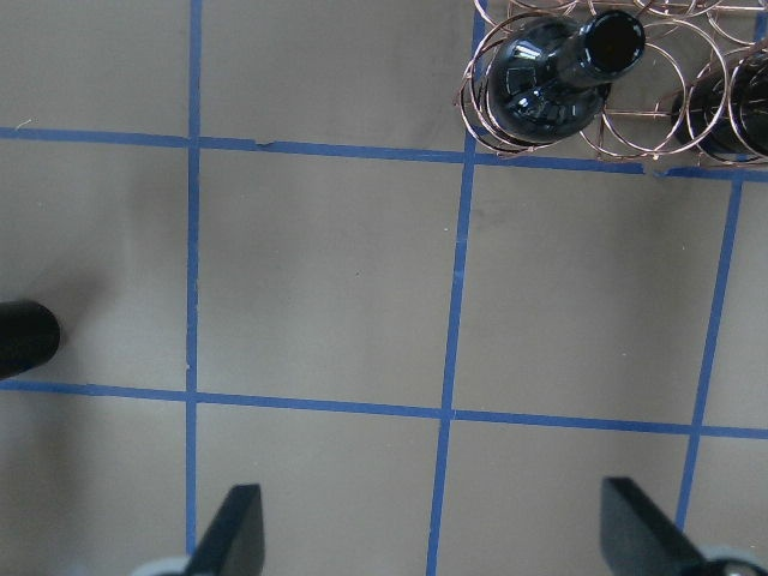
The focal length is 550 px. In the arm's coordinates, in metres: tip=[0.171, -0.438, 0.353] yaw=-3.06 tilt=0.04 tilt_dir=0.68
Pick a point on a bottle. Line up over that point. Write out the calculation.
Bottle: at (553, 71)
Spot straight below the gripper: (413, 306)
Error right in the picture ≈ 0.071 m
Error up in the picture ≈ 0.154 m
Picture right, in the arm's axes = (cos(yaw), sin(yaw)) = (cos(-3.06), sin(-3.06)) = (-0.997, -0.082)
Picture up, in the arm's axes = (-sin(yaw), cos(yaw)) = (0.082, -0.997)
Move = error right × picture right + error up × picture up = 0.071 × (-0.997, -0.082) + 0.154 × (0.082, -0.997) = (-0.058, -0.159) m
Target = tip + move = (0.171, -0.438) + (-0.058, -0.159) = (0.113, -0.597) m
Distance to move = √((-0.058)² + (-0.159)²) = 0.169 m
Lined up before the move (within 0.02 m)? 0.169 ≥ 0.02, so no
